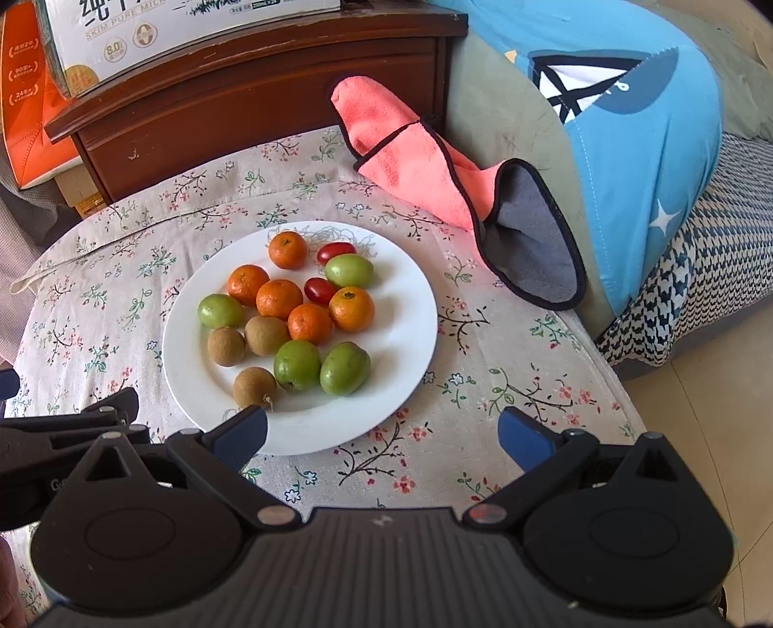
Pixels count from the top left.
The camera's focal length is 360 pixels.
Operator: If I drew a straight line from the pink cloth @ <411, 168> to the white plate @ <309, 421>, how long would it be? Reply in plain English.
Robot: I get 28cm.
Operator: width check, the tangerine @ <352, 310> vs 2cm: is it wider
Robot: yes
